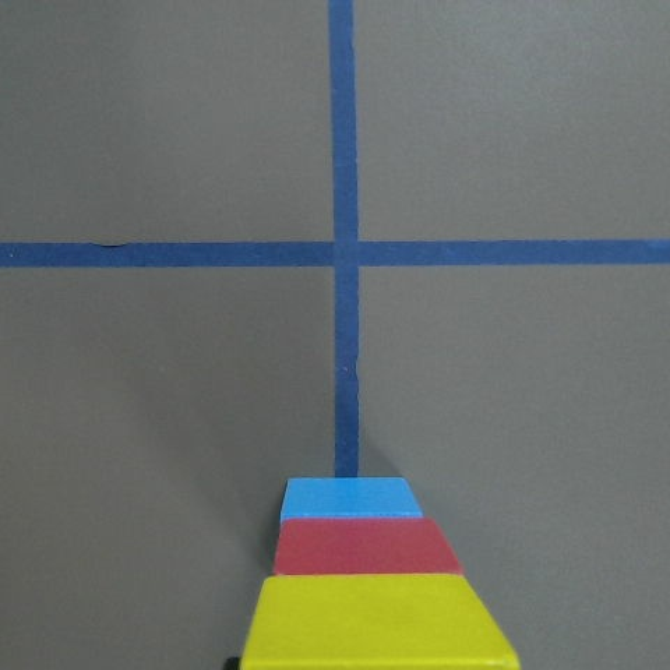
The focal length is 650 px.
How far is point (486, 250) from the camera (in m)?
0.262
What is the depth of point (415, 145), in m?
0.261
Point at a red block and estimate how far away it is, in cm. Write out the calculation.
Location: (316, 545)
Opposite edges: (278, 546), (450, 546)
Size in the image = 450 - 278 = 172 px
Real size ~ 4.9 cm
Depth = focal length * real size / size in the image = 650 * 4.9 / 172 = 18.5 cm
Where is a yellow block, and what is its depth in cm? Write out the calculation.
Location: (321, 621)
Opposite edges: (253, 621), (494, 621)
Size in the image = 494 - 253 = 241 px
Real size ~ 5.2 cm
Depth = focal length * real size / size in the image = 650 * 5.2 / 241 = 14.0 cm
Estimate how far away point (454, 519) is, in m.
0.266
